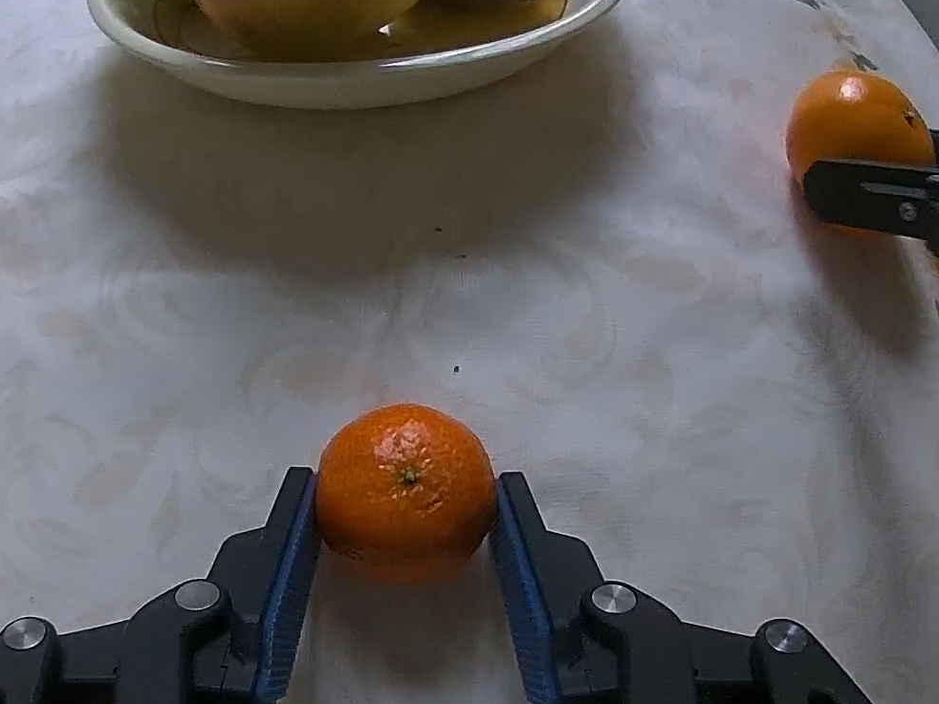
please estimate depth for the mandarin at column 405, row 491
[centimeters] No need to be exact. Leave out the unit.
10

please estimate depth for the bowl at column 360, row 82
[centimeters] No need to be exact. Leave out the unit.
14

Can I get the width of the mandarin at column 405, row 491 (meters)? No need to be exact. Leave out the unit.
0.03

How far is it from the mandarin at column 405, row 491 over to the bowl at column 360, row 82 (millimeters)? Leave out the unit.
99

